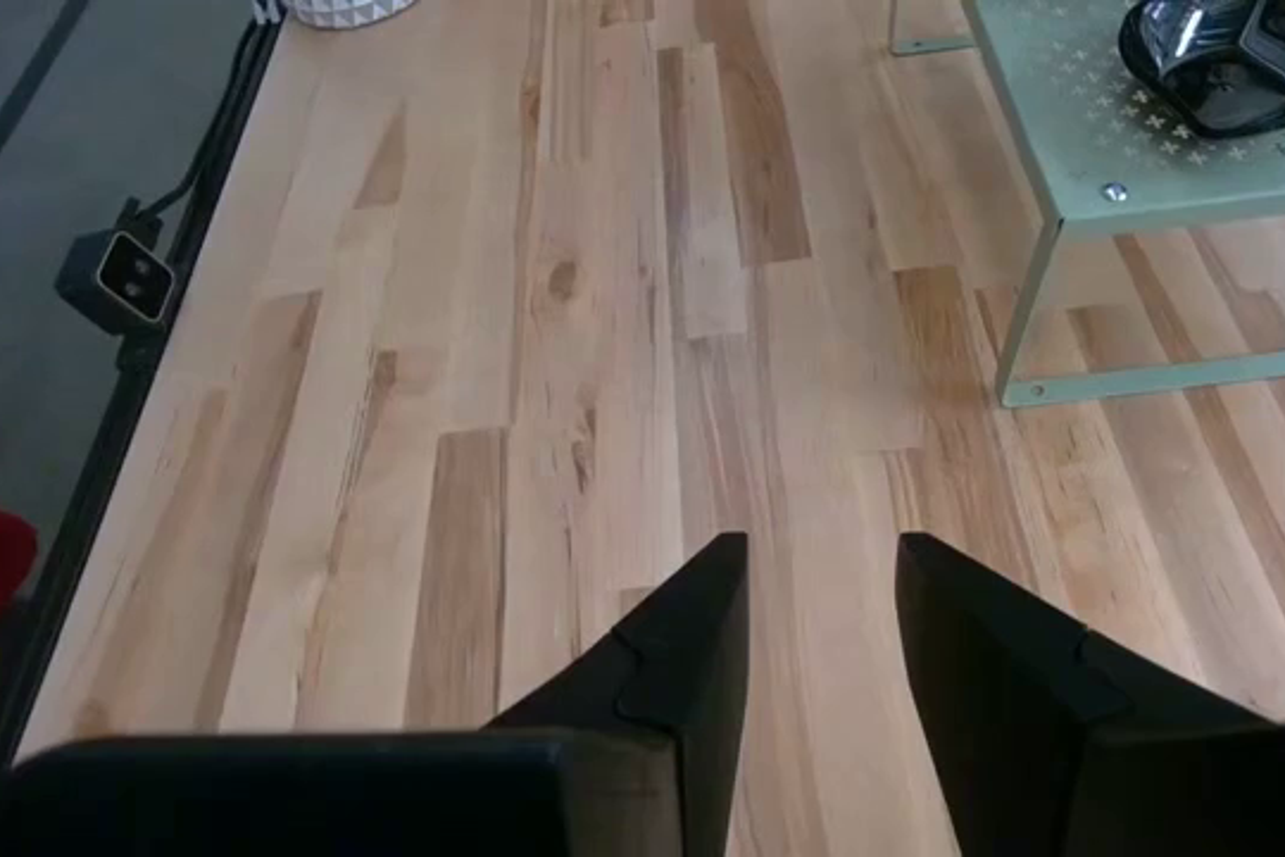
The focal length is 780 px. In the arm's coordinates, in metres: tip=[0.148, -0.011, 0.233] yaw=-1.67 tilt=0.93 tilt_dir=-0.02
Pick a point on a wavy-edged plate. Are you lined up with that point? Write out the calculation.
Wavy-edged plate: at (1245, 55)
Going straight down, the gripper lands at: (845, 792)
Error right in the picture ≈ 0.164 m
Error up in the picture ≈ 0.232 m
Picture right, in the arm's axes = (cos(yaw), sin(yaw)) = (cos(-1.67), sin(-1.67)) = (-0.099, -0.995)
Picture up, in the arm's axes = (-sin(yaw), cos(yaw)) = (0.995, -0.099)
Move = error right × picture right + error up × picture up = 0.164 × (-0.099, -0.995) + 0.232 × (0.995, -0.099) = (0.215, -0.186) m
Target = tip + move = (0.148, -0.011) + (0.215, -0.186) = (0.363, -0.197) m
Distance to move = √(0.215² + (-0.186)²) = 0.284 m
Lined up (within 0.02 m)? 0.284 ≥ 0.02, so no
